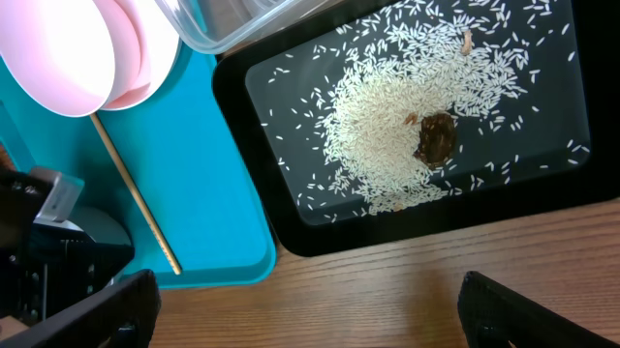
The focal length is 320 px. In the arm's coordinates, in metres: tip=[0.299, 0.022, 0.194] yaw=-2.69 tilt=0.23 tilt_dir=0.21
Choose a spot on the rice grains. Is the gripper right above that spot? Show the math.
Rice grains: at (373, 145)
Going straight down, the gripper lands at: (358, 131)
Gap right in the picture ≈ 0.014 m
Gap up in the picture ≈ -0.011 m
Picture right, in the arm's axes = (cos(yaw), sin(yaw)) = (cos(-2.69), sin(-2.69)) = (-0.900, -0.436)
Picture up, in the arm's axes = (-sin(yaw), cos(yaw)) = (0.436, -0.900)
Move = gap right · picture right + gap up · picture up = 0.014 · (-0.900, -0.436) + (-0.011) · (0.436, -0.900) = (-0.017, 0.004) m
Target = tip + move = (0.299, 0.022) + (-0.017, 0.004) = (0.282, 0.026) m
Length of the move = √((-0.017)² + 0.004²) = 0.017 m
Lined up (within 0.02 m)? 0.017 < 0.02, so yes
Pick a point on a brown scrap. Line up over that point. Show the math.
Brown scrap: at (437, 138)
Going straight down, the gripper lands at: (358, 131)
Gap right in the picture ≈ 0.063 m
Gap up in the picture ≈ 0.003 m
Picture right, in the arm's axes = (cos(yaw), sin(yaw)) = (cos(-2.69), sin(-2.69)) = (-0.900, -0.436)
Picture up, in the arm's axes = (-sin(yaw), cos(yaw)) = (0.436, -0.900)
Move = gap right · picture right + gap up · picture up = 0.063 · (-0.900, -0.436) + 0.003 · (0.436, -0.900) = (-0.055, -0.030) m
Target = tip + move = (0.299, 0.022) + (-0.055, -0.030) = (0.244, -0.008) m
Length of the move = √((-0.055)² + (-0.030)²) = 0.063 m
Lined up before moving (within 0.02 m)? 0.063 ≥ 0.02, so no
